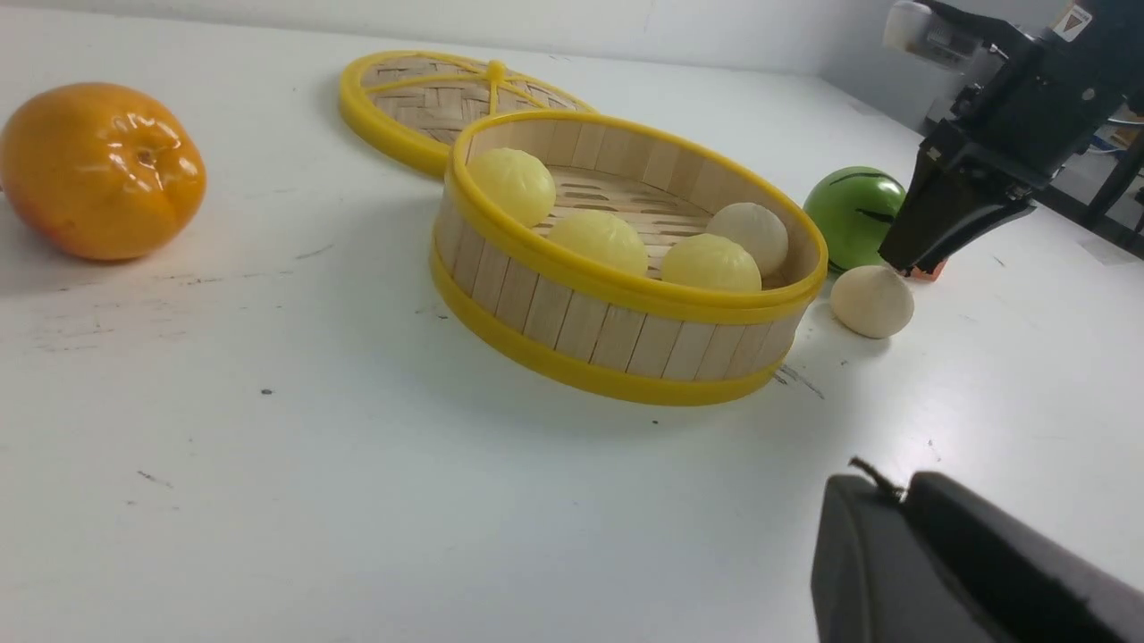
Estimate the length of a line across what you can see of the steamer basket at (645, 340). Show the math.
Actual size ~ 19.8 cm
Opposite edges: (443, 201), (800, 319)
Size in pixels = sqrt((800 - 443)**2 + (319 - 201)**2) = 376 px
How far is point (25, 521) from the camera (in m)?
0.263
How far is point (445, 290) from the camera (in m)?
0.431
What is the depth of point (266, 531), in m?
0.285
